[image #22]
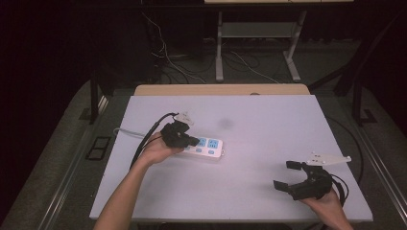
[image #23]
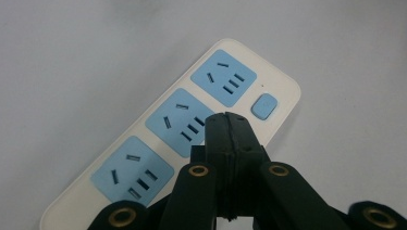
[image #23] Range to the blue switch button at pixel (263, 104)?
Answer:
approx. 15.3 cm
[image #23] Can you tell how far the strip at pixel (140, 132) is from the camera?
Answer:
approx. 14.0 cm
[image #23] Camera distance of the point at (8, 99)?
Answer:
approx. 17.3 cm
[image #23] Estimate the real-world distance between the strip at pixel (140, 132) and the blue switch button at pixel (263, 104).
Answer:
approx. 7.9 cm
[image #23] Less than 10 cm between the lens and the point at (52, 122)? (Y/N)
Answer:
N
